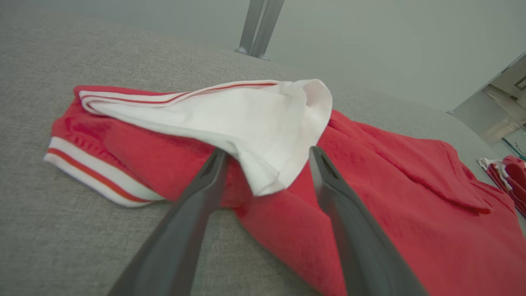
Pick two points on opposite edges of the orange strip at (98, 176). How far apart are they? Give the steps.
Real size ~ 5.7 cm
Edge pixels: (48, 149), (144, 202)
Size in pixels = sqrt((144 - 48)**2 + (202 - 149)**2) = 110 px
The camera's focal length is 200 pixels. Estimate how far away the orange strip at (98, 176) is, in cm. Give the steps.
Distance from the camera = focal length * real size / size in pixels = 200 * 5.7 / 110 = 10.4 cm
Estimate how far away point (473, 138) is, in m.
0.40
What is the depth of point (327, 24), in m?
0.54
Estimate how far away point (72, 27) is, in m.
0.20
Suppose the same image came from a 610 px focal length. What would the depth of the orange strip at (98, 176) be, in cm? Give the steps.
Distance from the camera = focal length * real size / size in pixels = 610 * 5.7 / 110 = 31.6 cm
